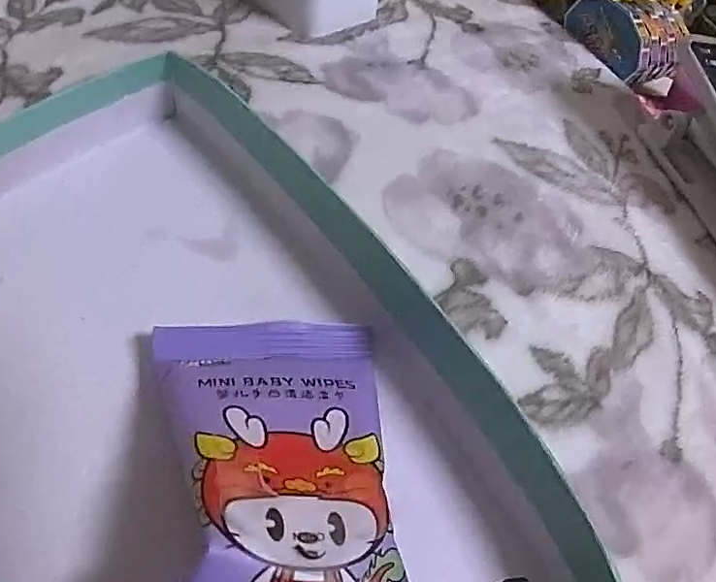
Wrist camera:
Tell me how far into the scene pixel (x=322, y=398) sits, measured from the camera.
about 5.7in
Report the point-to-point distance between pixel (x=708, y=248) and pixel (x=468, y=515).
about 6.9in
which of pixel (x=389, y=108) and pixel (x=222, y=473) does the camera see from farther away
pixel (x=389, y=108)
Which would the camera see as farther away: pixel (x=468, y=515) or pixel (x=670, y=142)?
pixel (x=670, y=142)
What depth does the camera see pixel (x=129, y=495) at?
about 5.6in
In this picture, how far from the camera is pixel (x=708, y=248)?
about 9.4in
